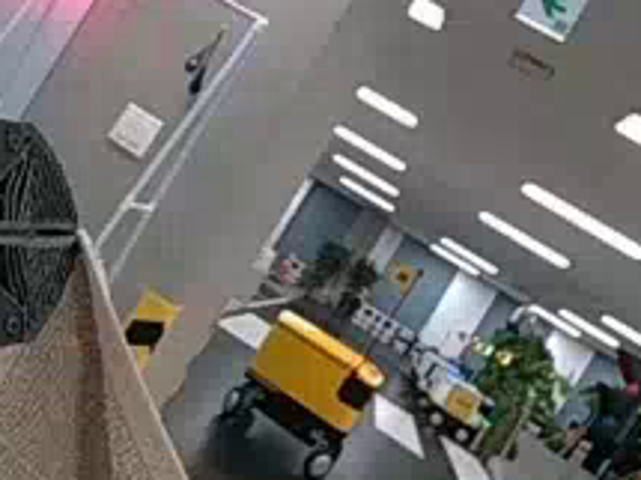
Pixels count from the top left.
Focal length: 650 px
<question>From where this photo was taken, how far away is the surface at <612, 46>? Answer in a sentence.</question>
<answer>The surface at <612, 46> appears at a camera distance of 10.1 feet.</answer>
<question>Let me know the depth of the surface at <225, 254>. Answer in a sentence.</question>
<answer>The photo places the surface at <225, 254> at a depth of 6.7 feet.</answer>
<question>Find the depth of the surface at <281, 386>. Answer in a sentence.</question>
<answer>The surface at <281, 386> is at a depth of 12.4 feet.</answer>
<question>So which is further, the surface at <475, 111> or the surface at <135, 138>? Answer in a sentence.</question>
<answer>As for the surface at <475, 111> and the surface at <135, 138>, the farther away is the surface at <475, 111>.</answer>
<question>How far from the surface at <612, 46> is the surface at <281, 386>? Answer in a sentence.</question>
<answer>The Euclidean distance from the surface at <281, 386> to the surface at <612, 46> measures 8.1 feet.</answer>
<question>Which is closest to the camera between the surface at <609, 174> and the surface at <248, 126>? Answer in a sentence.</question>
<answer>Of the surface at <609, 174> and the surface at <248, 126>, the shallower in depth is the surface at <248, 126>.</answer>
